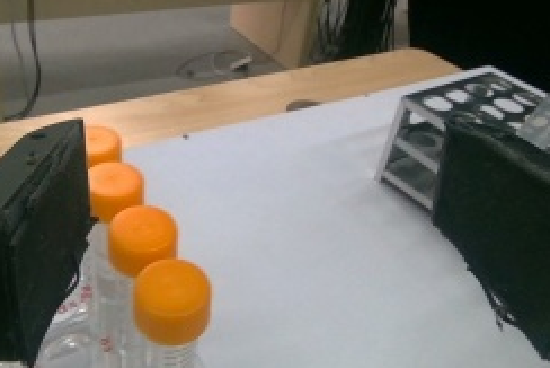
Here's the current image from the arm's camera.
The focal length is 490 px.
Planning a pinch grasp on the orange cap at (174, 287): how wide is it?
Around 19 millimeters
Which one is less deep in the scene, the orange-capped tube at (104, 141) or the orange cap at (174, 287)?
The orange cap
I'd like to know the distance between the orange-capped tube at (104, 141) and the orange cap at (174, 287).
Around 72 millimeters
